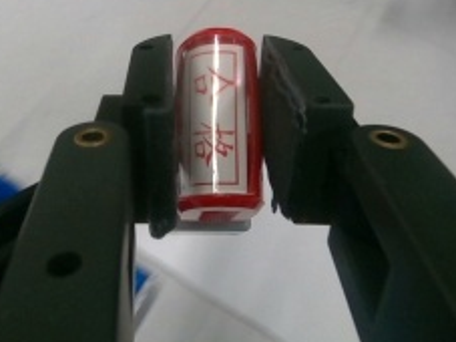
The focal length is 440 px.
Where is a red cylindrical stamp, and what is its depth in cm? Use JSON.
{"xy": [217, 115], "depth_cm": 10.4}
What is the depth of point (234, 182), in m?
0.10
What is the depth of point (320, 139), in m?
0.08
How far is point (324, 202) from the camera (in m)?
0.09
